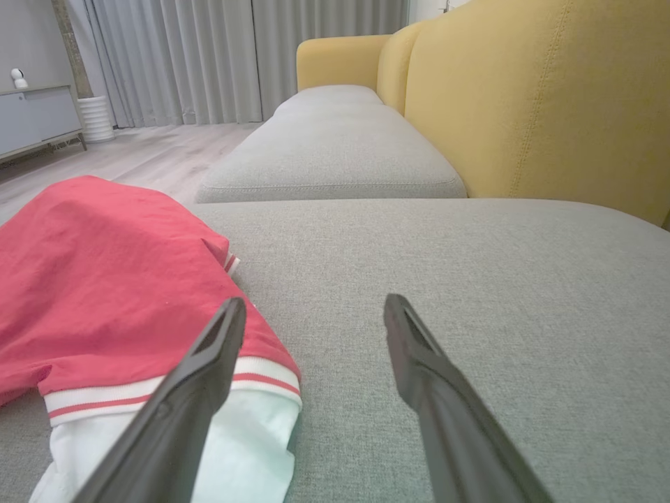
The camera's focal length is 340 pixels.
The yellow backrest at (560,98) vs the spot at pixel (460,346), which is nearer the lens? The spot at pixel (460,346), by the look of it.
between the spot at pixel (118,158) and the spot at pixel (634,98) which is further from camera the spot at pixel (118,158)
Which is farther away in this picture, the spot at pixel (410,46) or the spot at pixel (365,19)? That would be the spot at pixel (365,19).
Compare the spot at pixel (204,138) with the spot at pixel (463,321): which one is closer to the camera? The spot at pixel (463,321) is closest.
What's the distance between the yellow backrest at (560,98) and the spot at pixel (410,46)? My estimate is 1.235 meters.
